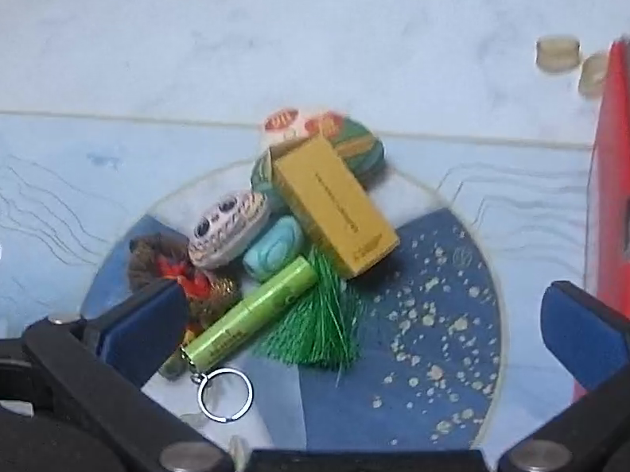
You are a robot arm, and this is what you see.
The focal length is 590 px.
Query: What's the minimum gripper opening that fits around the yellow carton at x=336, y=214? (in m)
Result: It's about 0.037 metres across.
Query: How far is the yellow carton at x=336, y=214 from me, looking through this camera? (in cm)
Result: The yellow carton at x=336, y=214 sits about 30.0 centimetres away.
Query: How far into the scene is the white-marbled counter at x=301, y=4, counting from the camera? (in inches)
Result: Close to 20.1 inches.
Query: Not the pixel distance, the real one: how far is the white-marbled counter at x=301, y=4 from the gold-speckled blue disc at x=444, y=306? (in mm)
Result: About 313 millimetres.
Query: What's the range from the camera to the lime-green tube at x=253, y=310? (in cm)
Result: I'd estimate 29.8 centimetres.
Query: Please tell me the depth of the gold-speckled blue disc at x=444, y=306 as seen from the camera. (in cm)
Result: Looks like 30.3 centimetres.
